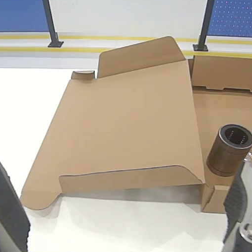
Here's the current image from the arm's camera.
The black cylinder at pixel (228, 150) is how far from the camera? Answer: About 336 millimeters.
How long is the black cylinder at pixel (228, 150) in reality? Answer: About 83 millimeters.
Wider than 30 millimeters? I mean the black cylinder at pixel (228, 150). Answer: Yes.
